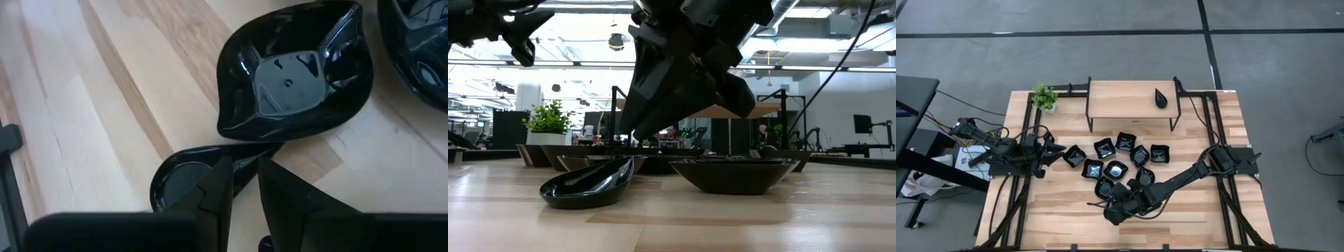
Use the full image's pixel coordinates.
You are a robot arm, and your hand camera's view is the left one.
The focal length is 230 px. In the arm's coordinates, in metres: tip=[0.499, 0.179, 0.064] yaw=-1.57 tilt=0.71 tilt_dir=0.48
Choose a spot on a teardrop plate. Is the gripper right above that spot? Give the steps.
Teardrop plate: at (183, 181)
Spot straight below the gripper: (255, 166)
Error right in the image ≈ -0.043 m
Error up in the image ≈ -0.008 m
Image right, in the arm's axes = (cos(yaw), sin(yaw)) = (cos(-1.57), sin(-1.57)) = (0.001, -1.000)
Image up, in the arm's axes = (-sin(yaw), cos(yaw)) = (1.000, 0.001)
Move = error right * image right + error up * image up = -0.043 * (0.001, -1.000) + (-0.008) * (1.000, 0.001) = (-0.008, 0.043) m
Target = tip + move = (0.499, 0.179) + (-0.008, 0.043) = (0.491, 0.222) m
Length of the move = sqrt((-0.008)^2 + 0.043^2) = 0.044 m
Lined up (within 0.02 m)? 0.044 >= 0.02, so no
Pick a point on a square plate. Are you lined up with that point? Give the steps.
Square plate: at (294, 74)
Spot straight below the gripper: (255, 166)
Error right in the image ≈ 0.023 m
Error up in the image ≈ 0.054 m
Image right, in the arm's axes = (cos(yaw), sin(yaw)) = (cos(-1.57), sin(-1.57)) = (0.001, -1.000)
Image up, in the arm's axes = (-sin(yaw), cos(yaw)) = (1.000, 0.001)
Move = error right * image right + error up * image up = 0.023 * (0.001, -1.000) + 0.054 * (1.000, 0.001) = (0.054, -0.023) m
Target = tip + move = (0.499, 0.179) + (0.054, -0.023) = (0.553, 0.156) m
Length of the move = sqrt(0.054^2 + (-0.023)^2) = 0.059 m
Lined up (within 0.02 m)? 0.059 >= 0.02, so no
